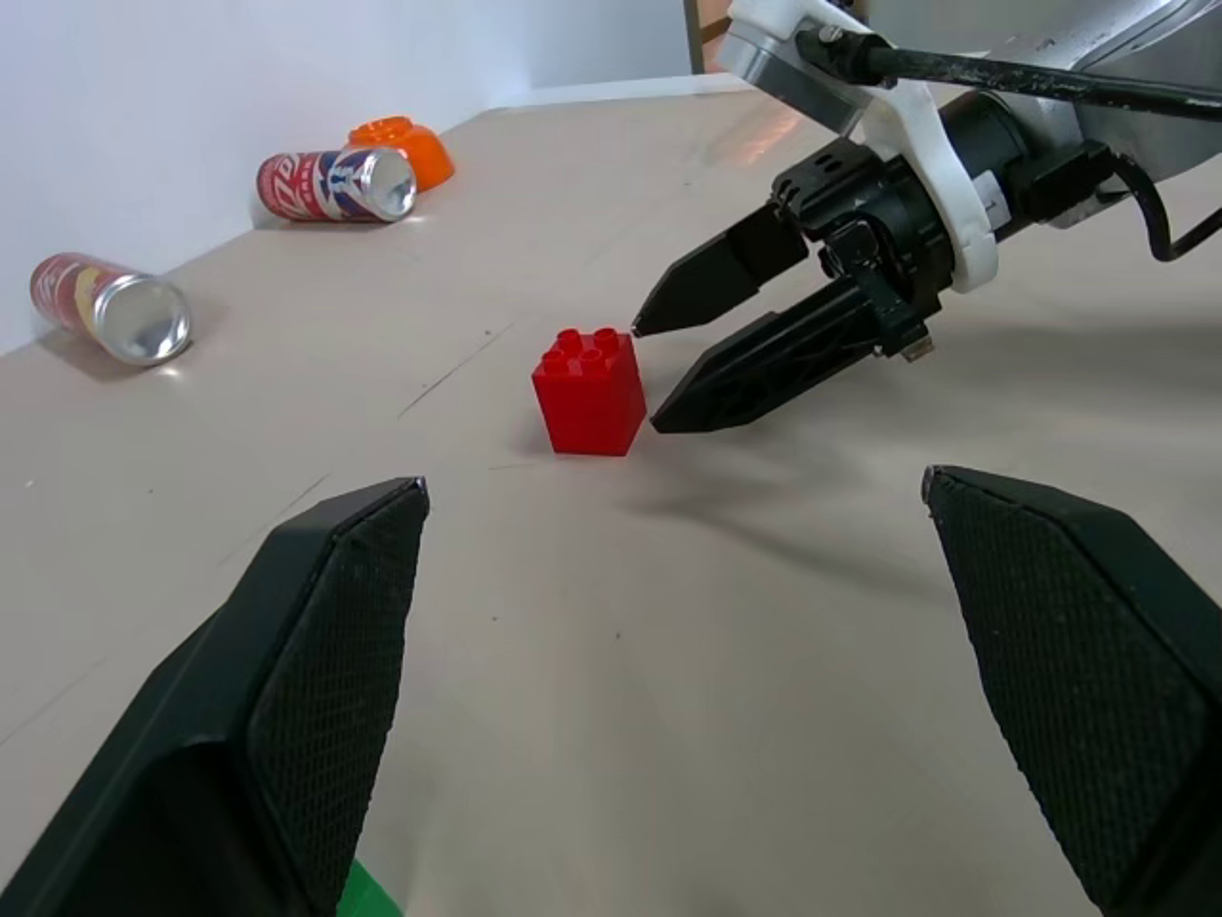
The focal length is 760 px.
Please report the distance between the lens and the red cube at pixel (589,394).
0.273 m.
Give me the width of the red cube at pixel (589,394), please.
0.042 m.
